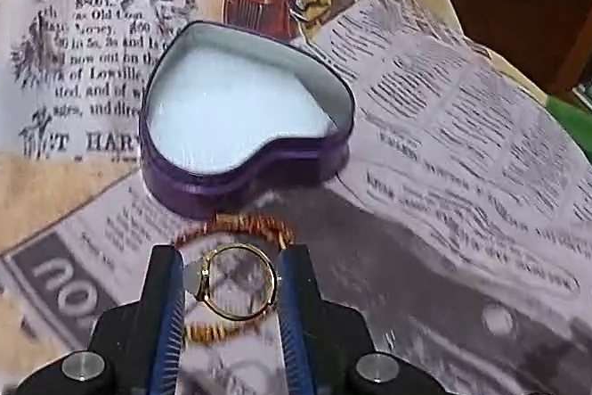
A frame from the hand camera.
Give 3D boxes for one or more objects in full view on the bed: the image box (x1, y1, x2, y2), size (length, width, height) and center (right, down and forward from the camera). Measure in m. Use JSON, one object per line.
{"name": "purple heart-shaped tin", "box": [139, 21, 355, 219], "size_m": [0.091, 0.086, 0.018], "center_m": [-0.021, -0.032, 0.250]}

